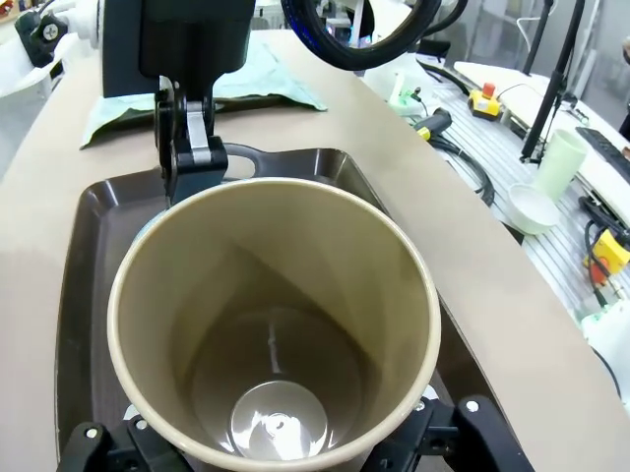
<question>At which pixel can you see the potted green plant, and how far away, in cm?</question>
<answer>I can't find the potted green plant in this picture.</answer>
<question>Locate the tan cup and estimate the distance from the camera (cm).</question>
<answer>277,325, 16.1 centimetres</answer>
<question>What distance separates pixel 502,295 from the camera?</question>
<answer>Pixel 502,295 sits about 30.0 centimetres away.</answer>
